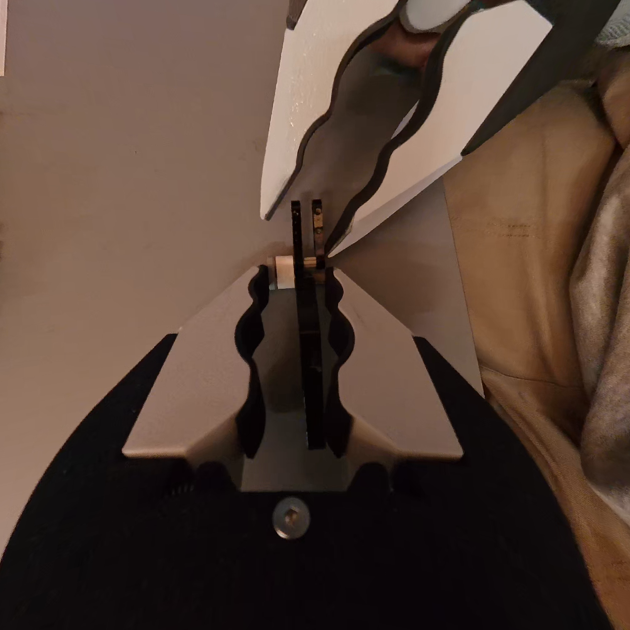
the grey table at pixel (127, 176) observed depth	0.153 metres
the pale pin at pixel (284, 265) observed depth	0.142 metres
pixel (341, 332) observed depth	0.105 metres
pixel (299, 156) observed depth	0.115 metres
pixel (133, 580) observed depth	0.043 metres
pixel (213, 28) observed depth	0.174 metres
